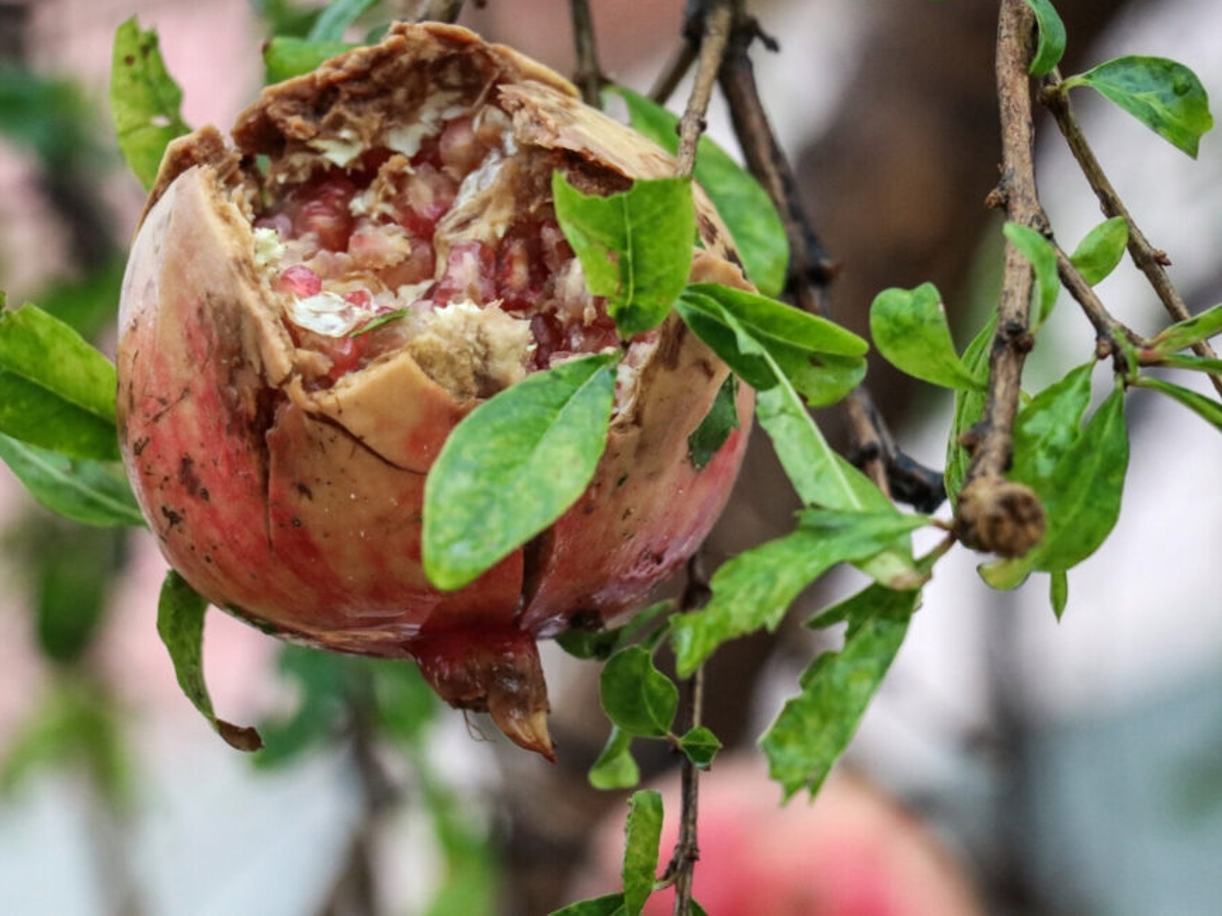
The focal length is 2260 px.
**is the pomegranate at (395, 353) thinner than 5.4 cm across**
nope

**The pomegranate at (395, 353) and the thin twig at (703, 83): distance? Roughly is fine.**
Somewhere around 6 cm.

